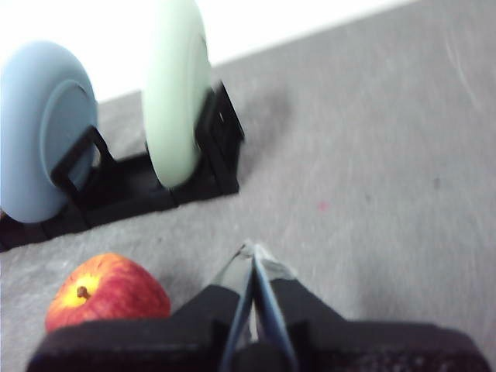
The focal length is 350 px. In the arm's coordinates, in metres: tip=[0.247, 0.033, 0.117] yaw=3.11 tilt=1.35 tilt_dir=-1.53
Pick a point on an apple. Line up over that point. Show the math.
Apple: at (109, 287)
Where the gripper would land: below the picture
Gap right in the picture ~ -0.108 m
Gap up in the picture ~ 0.047 m
Picture right, in the arm's axes = (cos(yaw), sin(yaw)) = (cos(3.11), sin(3.11)) = (-1.000, 0.032)
Picture up, in the arm's axes = (-sin(yaw), cos(yaw)) = (-0.032, -1.000)
Move = gap right * picture right + gap up * picture up = -0.108 * (-1.000, 0.032) + 0.047 * (-0.032, -1.000) = (0.106, -0.050) m
Goal = tip + move = (0.247, 0.033) + (0.106, -0.050) = (0.353, -0.017) m
Length of the move = sqrt(0.106**2 + (-0.050)**2) = 0.117 m
Lined up before the move (within 0.02 m)? 0.117 >= 0.02, so no
